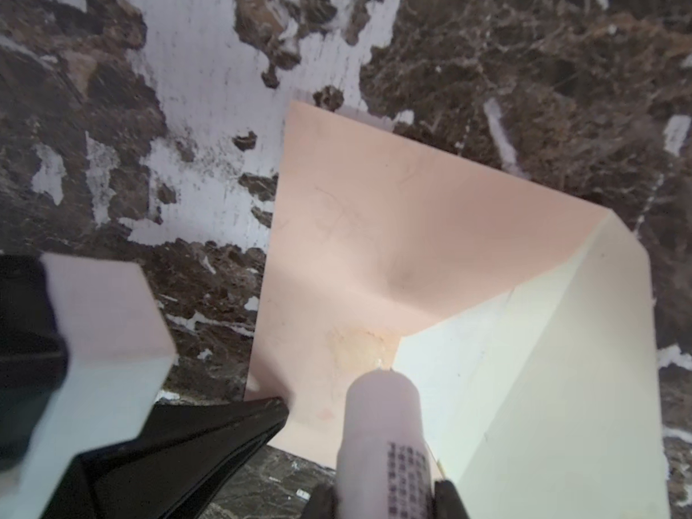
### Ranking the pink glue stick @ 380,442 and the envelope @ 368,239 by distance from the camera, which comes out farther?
the envelope

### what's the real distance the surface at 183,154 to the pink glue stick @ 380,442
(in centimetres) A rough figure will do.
12 cm

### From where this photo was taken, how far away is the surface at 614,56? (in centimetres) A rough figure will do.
11 cm

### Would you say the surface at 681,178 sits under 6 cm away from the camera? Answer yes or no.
no

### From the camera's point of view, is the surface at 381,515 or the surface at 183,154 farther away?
the surface at 183,154

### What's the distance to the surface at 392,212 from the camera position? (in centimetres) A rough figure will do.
14 cm

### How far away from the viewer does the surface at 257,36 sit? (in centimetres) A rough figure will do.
13 cm

